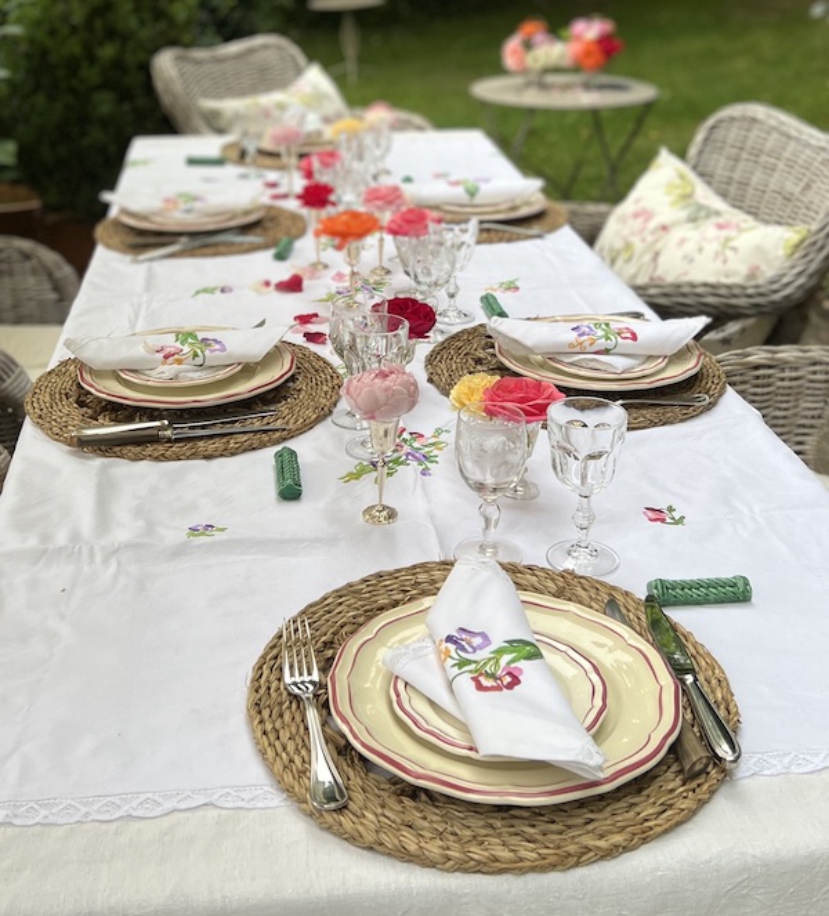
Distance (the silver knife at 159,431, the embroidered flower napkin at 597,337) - 0.54 m
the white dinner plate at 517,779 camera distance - 1.48 m
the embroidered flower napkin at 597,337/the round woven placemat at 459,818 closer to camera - The round woven placemat
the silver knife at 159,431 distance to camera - 1.99 m
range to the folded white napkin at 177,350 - 2.11 m
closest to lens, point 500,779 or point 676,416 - Point 500,779
